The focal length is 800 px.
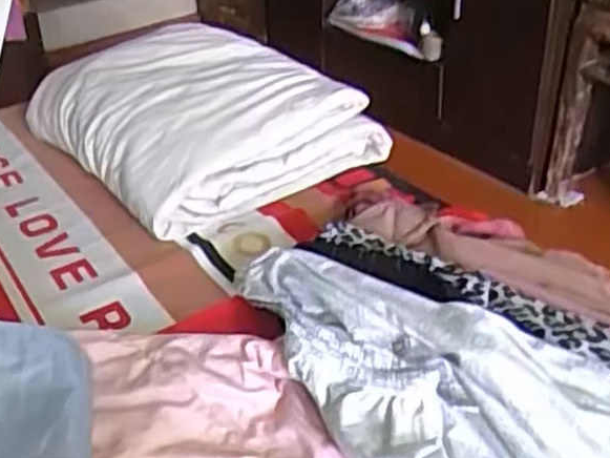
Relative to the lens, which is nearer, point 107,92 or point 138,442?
point 138,442

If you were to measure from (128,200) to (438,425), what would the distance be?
57.2 centimetres

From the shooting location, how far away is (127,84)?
1217 mm

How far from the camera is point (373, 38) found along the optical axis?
9.199 feet

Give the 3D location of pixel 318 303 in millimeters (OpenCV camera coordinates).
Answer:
(12, 73, 795)

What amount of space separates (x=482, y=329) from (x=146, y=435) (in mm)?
311

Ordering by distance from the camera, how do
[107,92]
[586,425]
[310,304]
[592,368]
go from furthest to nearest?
[107,92]
[310,304]
[592,368]
[586,425]

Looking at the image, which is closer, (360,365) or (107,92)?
(360,365)

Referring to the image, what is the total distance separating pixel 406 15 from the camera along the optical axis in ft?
8.824

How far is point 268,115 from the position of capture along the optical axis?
3.750ft

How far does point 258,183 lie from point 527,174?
125.8cm

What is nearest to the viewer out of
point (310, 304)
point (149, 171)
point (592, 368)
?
point (592, 368)

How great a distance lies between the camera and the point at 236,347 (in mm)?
795

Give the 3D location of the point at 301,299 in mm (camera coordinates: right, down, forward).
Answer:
(-5, 72, 815)

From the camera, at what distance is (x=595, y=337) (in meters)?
0.766

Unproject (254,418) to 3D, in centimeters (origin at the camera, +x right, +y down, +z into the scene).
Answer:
(-4.8, 17.7, 74.4)

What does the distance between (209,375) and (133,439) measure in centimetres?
10.6

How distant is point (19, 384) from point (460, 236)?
21.03 inches

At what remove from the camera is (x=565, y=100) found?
6.990 ft

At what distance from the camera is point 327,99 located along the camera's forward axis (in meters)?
1.191

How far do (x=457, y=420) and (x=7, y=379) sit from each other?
1.297 feet

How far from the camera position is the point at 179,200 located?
103.3 centimetres
